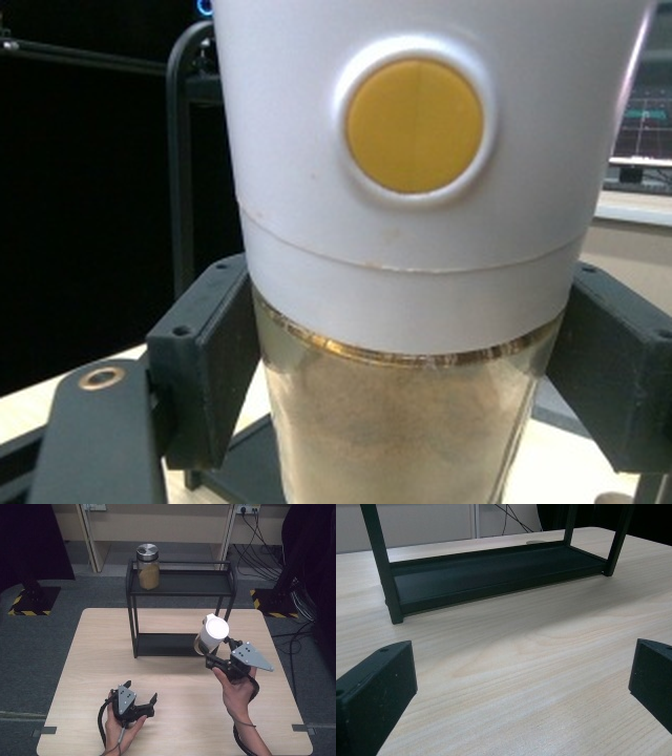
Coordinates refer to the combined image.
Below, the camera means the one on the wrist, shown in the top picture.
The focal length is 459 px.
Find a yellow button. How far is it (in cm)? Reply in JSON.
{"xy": [412, 125], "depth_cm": 4.9}
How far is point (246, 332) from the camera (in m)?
0.09
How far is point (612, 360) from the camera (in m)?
0.08
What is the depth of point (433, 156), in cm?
5.1
